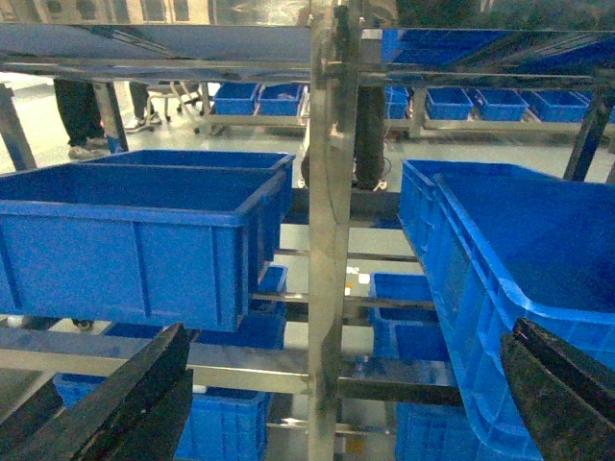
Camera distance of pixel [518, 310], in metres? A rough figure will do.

0.31 metres or so.

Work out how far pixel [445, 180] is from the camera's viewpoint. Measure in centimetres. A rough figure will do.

69 centimetres from the camera.

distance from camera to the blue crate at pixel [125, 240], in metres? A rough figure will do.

It's 0.49 metres away.

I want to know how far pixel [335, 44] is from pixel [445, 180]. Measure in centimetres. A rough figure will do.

approx 45 centimetres

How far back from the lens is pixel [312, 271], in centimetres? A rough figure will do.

Close to 40 centimetres.

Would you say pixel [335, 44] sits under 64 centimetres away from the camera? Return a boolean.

true

